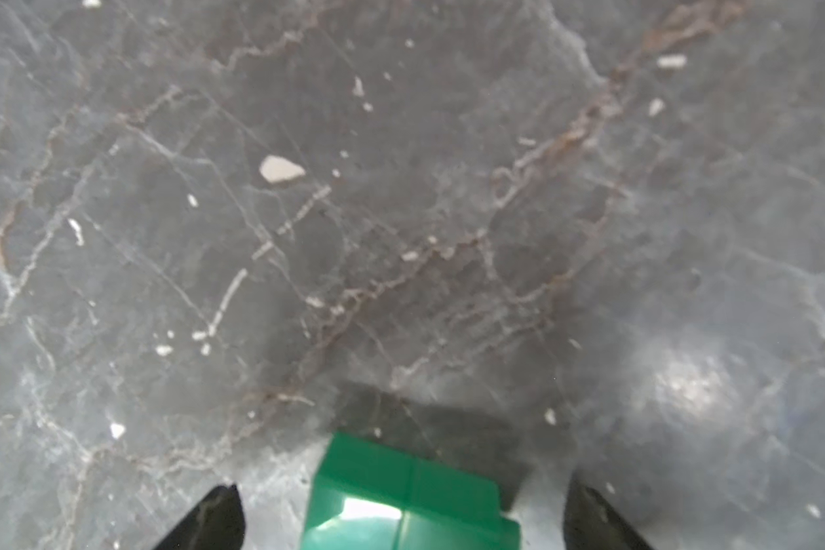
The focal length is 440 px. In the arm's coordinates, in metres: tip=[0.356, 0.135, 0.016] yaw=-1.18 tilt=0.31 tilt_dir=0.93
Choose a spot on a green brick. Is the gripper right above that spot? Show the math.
Green brick: at (400, 542)
Where the gripper would land: (410, 506)
Error right in the picture ≈ -0.001 m
Error up in the picture ≈ -0.003 m
Picture right, in the arm's axes = (cos(yaw), sin(yaw)) = (cos(-1.18), sin(-1.18)) = (0.381, -0.925)
Picture up, in the arm's axes = (-sin(yaw), cos(yaw)) = (0.925, 0.381)
Move = error right × picture right + error up × picture up = -0.001 × (0.381, -0.925) + (-0.003) × (0.925, 0.381) = (-0.003, 0.000) m
New position = tip + move = (0.356, 0.135) + (-0.003, 0.000) = (0.353, 0.135) m
Distance to move = √((-0.003)² + 0.000²) = 0.003 m
Lined up (within 0.02 m)? 0.003 < 0.02, so yes
